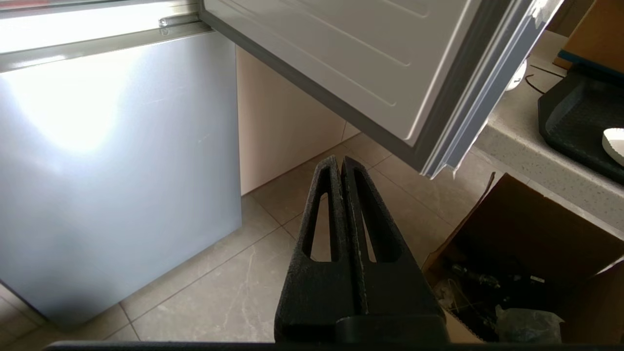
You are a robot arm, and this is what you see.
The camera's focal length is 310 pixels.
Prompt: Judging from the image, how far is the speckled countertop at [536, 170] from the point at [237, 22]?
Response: 48.5 cm.

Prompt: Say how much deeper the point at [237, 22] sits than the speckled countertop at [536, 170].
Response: 12.0 cm.

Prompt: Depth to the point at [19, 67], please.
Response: 46.4 cm.

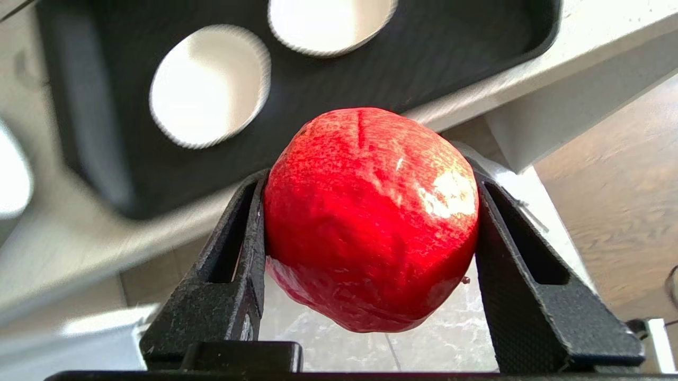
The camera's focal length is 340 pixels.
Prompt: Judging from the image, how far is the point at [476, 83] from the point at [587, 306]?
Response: 24.6 cm.

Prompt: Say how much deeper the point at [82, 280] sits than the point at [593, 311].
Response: 25.2 cm.

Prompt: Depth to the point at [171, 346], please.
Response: 6.0 cm.

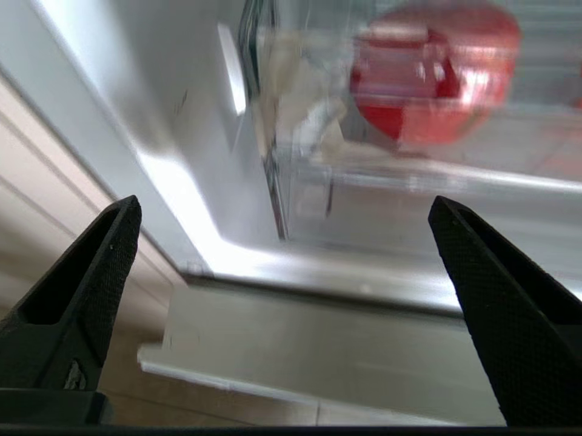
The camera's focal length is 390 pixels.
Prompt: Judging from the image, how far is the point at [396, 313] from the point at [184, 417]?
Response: 77.0 cm.

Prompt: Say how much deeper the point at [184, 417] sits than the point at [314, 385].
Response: 60.2 cm.

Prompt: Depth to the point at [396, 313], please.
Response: 26.5 cm.

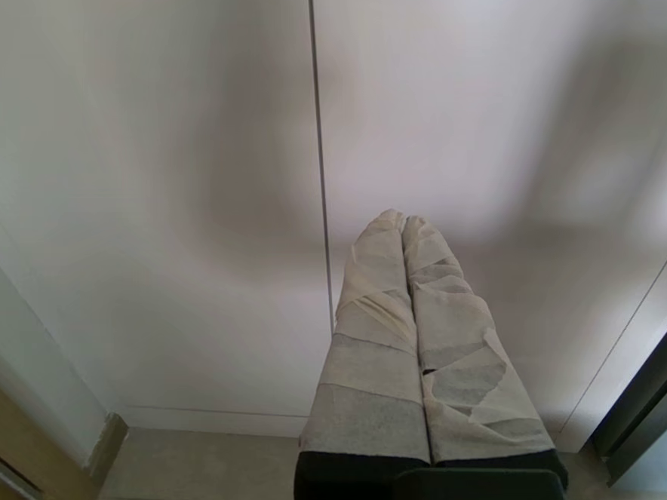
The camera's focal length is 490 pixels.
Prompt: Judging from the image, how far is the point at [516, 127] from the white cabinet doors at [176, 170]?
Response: 37.9 cm.

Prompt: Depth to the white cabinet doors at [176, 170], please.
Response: 57.5 cm.

